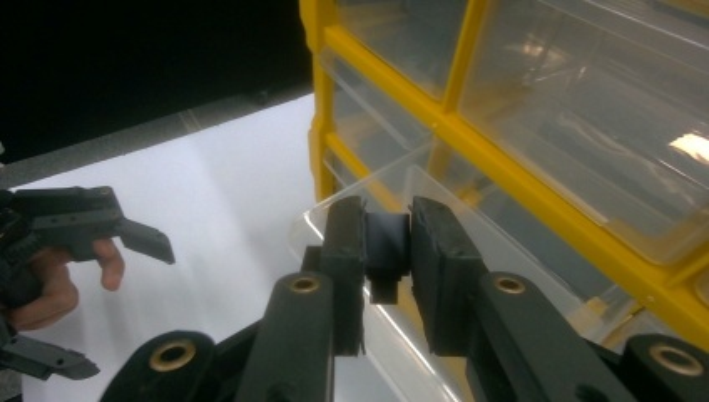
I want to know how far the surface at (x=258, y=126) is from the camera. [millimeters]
The camera is 517 millimeters from the surface at (x=258, y=126).
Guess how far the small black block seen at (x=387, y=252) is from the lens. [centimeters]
Roughly 8.9 centimeters.
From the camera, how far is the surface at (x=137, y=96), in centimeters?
130.3 centimeters, roughly.
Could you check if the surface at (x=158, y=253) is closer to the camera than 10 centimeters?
no
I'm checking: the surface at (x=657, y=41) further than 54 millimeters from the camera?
yes
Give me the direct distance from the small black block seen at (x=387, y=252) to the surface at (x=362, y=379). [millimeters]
Straight line: 260 millimeters.
